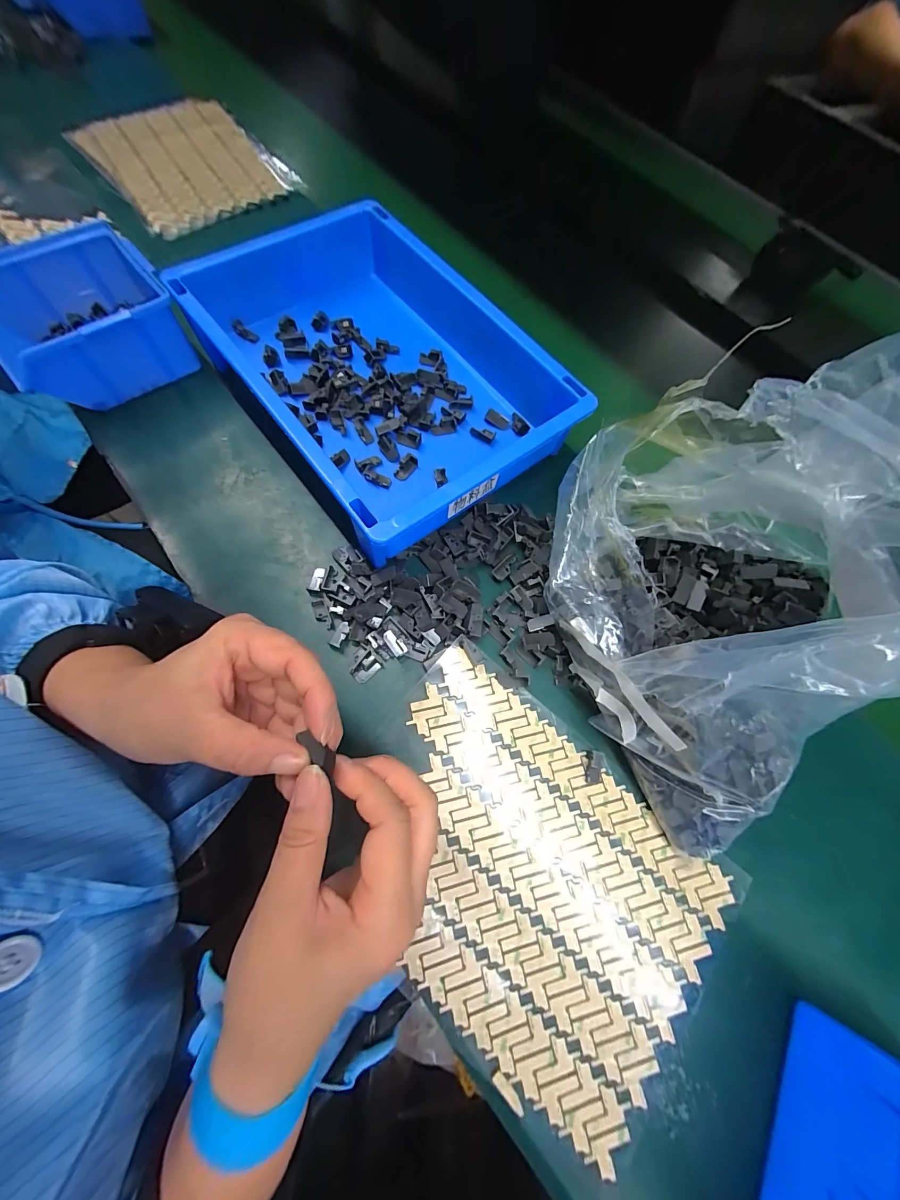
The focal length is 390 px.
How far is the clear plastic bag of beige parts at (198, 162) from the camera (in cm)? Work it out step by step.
Edge pixels: (64, 134), (303, 185)
True size ≈ 29.2 cm
Size in the image = √((303 - 64)² + (185 - 134)²) = 244 px
Depth = focal length × true size / size in the image = 390 × 29.2 / 244 = 46.7 cm
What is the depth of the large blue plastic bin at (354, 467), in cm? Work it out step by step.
Edge pixels: (279, 229), (489, 495)
True size ≈ 28.6 cm
Size in the image = √((489 - 279)² + (495 - 229)²) = 339 px
Depth = focal length × true size / size in the image = 390 × 28.6 / 339 = 32.9 cm
